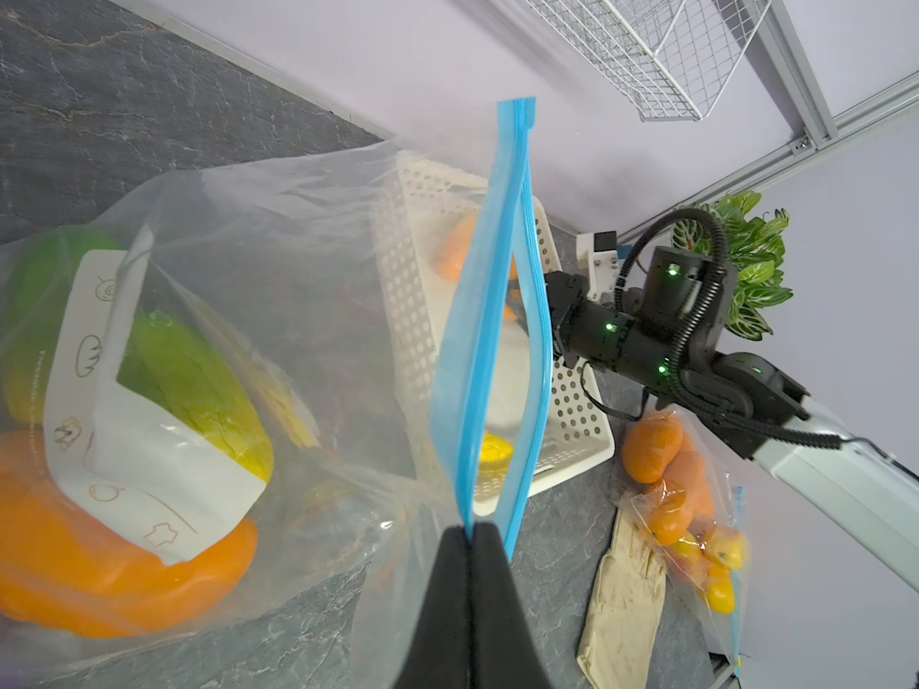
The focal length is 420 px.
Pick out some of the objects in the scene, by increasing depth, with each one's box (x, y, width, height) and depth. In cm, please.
green potted plant: [672, 191, 121, 150]; 54.5 cm
orange toy vegetable: [640, 482, 53, 64]; 57.5 cm
orange toy vegetable: [663, 451, 52, 75]; 62.5 cm
orange toy vegetable: [622, 412, 63, 72]; 63.7 cm

